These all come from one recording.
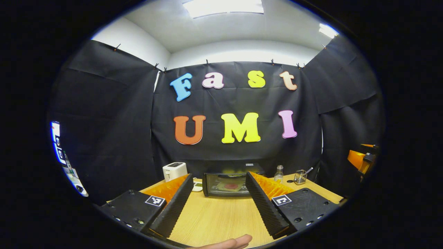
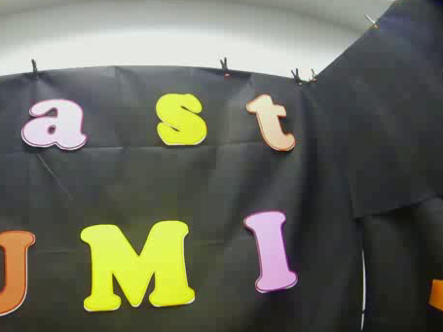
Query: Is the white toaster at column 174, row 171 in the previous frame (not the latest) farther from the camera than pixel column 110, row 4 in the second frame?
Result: No.
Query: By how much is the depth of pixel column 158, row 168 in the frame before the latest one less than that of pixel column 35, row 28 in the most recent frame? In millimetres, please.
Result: 565
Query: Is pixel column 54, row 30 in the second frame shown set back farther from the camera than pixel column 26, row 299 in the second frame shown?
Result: Yes.
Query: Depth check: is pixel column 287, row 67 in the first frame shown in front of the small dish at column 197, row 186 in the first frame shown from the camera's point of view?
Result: No.
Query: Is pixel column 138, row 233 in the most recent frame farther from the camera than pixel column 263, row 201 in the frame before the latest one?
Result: Yes.
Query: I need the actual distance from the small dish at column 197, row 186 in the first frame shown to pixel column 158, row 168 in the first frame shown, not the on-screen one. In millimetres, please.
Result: 527
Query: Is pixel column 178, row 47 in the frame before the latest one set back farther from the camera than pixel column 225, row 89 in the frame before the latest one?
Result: Yes.
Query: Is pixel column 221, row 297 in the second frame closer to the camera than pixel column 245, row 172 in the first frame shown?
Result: No.
